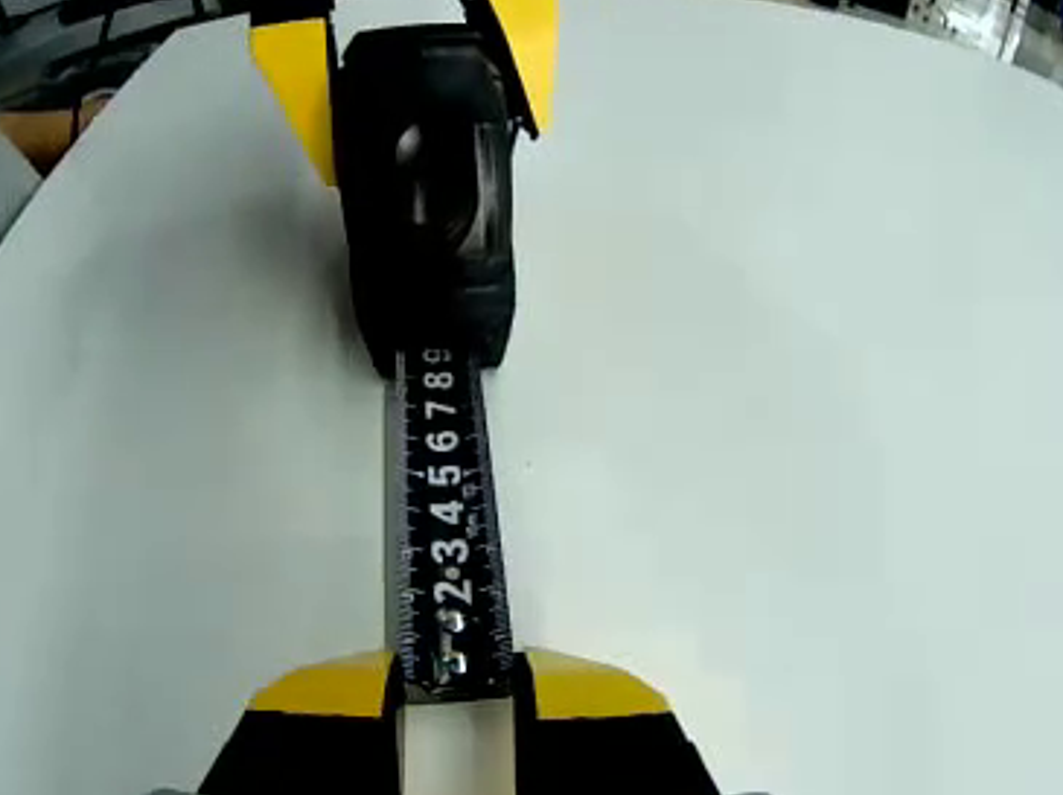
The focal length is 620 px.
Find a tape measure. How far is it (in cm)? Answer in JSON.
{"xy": [455, 647], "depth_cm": 11.4}
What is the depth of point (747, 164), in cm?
26.2
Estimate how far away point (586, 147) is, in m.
0.27
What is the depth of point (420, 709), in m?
0.12
